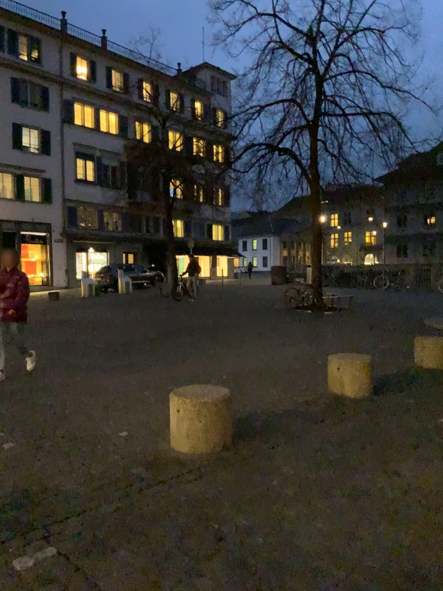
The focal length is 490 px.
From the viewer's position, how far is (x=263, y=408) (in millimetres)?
4777

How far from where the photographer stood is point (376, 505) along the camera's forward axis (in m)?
2.86

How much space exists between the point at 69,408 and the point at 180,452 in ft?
5.06

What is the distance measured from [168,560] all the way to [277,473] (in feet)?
3.87

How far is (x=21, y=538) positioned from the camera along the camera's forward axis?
97.2 inches

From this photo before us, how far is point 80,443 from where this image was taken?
3.79m

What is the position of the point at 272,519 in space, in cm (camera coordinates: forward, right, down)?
(269, 28, 126)

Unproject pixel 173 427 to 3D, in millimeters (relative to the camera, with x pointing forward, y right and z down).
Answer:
(3707, -359, 1044)

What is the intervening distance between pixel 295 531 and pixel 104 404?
8.96 feet

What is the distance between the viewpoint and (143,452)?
3.62m

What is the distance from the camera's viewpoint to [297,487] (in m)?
3.09

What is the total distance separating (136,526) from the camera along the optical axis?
2594 mm

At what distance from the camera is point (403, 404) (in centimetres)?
491

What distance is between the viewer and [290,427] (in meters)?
4.22

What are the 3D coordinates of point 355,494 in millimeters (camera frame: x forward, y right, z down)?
(3000, 825, 1255)
